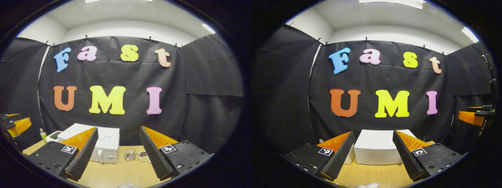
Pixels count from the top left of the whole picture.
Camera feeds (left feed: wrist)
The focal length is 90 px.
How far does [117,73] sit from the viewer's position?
30.87 inches

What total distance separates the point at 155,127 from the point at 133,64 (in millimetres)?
773

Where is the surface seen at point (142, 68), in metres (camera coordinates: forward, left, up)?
(0.793, -0.180, 0.295)

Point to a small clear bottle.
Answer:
(43, 134)

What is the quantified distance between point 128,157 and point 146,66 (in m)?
0.94

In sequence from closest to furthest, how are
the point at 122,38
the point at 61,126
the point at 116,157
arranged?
the point at 116,157 → the point at 61,126 → the point at 122,38

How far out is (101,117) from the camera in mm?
768

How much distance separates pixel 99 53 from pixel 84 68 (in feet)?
0.82

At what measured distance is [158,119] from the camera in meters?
0.79

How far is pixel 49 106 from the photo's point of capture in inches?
25.79

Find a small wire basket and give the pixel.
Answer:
(130, 154)

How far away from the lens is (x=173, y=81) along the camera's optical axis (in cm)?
80.1

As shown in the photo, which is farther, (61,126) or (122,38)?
(122,38)

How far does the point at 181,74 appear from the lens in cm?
79.5

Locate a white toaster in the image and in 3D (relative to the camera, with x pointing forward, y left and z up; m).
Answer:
(54,135), at (0.430, 0.592, -0.405)

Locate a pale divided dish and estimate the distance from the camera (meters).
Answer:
(143,156), 0.490 meters

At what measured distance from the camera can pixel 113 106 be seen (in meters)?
0.78

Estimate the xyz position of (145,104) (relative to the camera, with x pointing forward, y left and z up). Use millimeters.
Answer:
(792, -196, -118)

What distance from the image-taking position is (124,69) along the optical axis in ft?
2.58

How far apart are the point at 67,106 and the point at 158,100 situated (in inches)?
36.43

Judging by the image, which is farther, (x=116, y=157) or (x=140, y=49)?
(x=140, y=49)
